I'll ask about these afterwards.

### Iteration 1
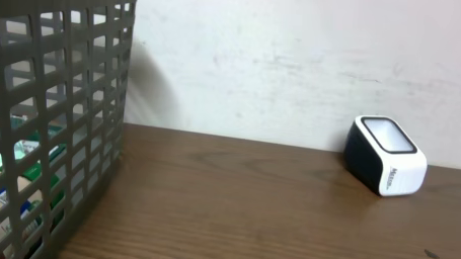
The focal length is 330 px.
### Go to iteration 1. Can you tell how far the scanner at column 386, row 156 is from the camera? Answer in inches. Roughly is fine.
It's 19 inches away.


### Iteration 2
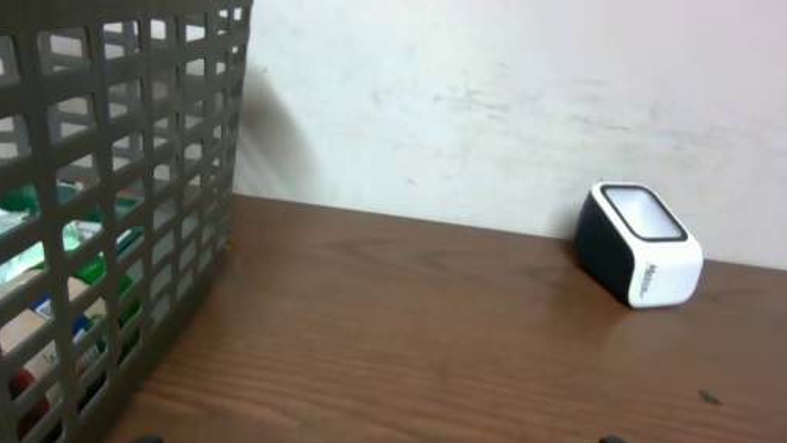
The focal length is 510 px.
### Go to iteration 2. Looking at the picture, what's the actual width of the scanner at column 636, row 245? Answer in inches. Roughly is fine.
I'd estimate 6 inches.

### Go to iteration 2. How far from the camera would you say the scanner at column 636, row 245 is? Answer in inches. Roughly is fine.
It's about 19 inches away.

